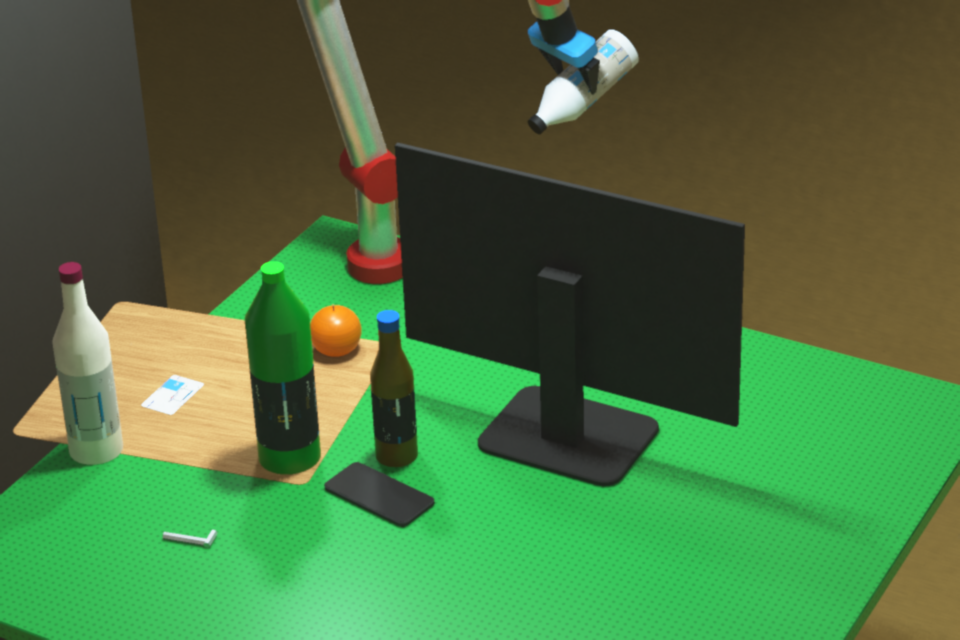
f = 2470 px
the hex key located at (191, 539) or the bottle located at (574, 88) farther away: the bottle
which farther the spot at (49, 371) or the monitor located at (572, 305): the spot at (49, 371)
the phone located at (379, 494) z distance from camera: 3.36 metres
